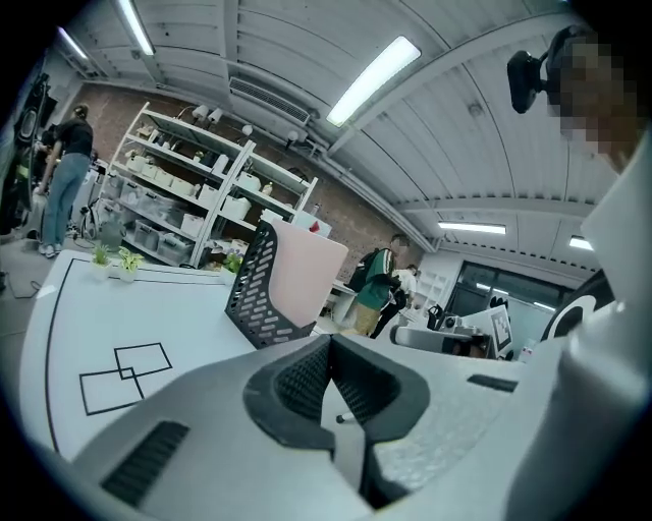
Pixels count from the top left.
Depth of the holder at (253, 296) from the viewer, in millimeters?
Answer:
393 millimeters
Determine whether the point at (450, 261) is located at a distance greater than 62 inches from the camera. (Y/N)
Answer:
Y
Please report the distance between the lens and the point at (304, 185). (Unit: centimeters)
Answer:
206.8 centimeters
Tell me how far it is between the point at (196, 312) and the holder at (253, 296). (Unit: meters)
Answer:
0.183 meters
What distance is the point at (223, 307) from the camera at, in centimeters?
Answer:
44.5 centimeters
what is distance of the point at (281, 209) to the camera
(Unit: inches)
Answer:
83.7 inches
